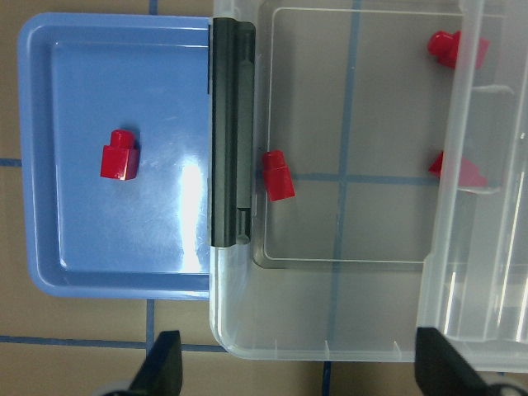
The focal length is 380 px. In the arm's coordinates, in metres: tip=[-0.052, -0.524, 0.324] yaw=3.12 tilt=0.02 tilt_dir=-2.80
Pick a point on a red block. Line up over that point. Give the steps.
Red block: pixel (120, 161)
Where the gripper would land: (274, 218)
Error right in the image ≈ -0.177 m
Error up in the image ≈ 0.075 m
Image right, in the arm's axes = (cos(yaw), sin(yaw)) = (cos(3.12), sin(3.12)) = (-1.000, 0.022)
Image up, in the arm's axes = (-sin(yaw), cos(yaw)) = (-0.022, -1.000)
Move = error right × image right + error up × image up = -0.177 × (-1.000, 0.022) + 0.075 × (-0.022, -1.000) = (0.175, -0.079) m
New position = tip + move = (-0.052, -0.524) + (0.175, -0.079) = (0.123, -0.603) m
Distance to move = √(0.175² + (-0.079)²) = 0.192 m
Lined up before the move (within 0.02 m)? 0.192 ≥ 0.02, so no
